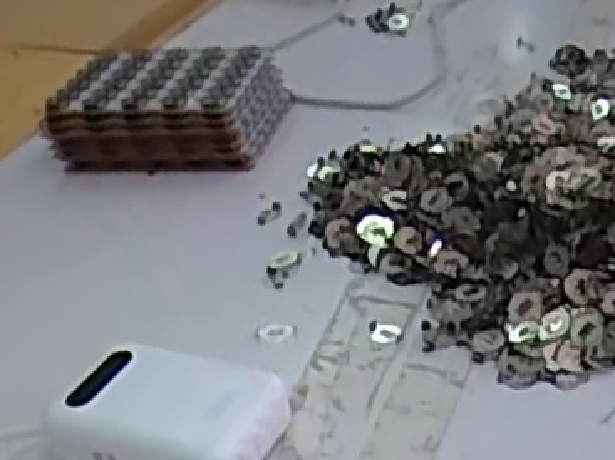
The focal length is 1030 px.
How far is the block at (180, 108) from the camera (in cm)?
78.5
